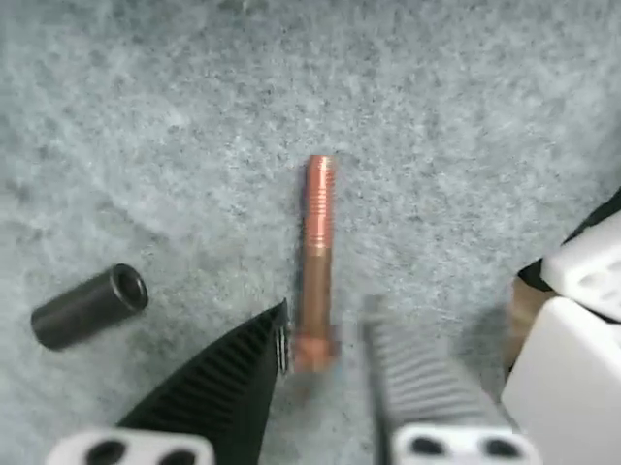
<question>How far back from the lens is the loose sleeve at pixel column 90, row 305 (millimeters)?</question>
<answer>151 mm</answer>
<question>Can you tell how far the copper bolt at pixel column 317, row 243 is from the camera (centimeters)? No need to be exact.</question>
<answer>15 cm</answer>
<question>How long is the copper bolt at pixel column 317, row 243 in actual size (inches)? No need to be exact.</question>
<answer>3 in</answer>
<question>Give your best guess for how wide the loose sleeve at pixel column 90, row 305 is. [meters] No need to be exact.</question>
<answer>0.02 m</answer>
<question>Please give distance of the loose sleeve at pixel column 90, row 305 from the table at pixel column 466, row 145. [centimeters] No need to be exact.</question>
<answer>14 cm</answer>
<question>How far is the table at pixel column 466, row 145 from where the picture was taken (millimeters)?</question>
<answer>140 mm</answer>
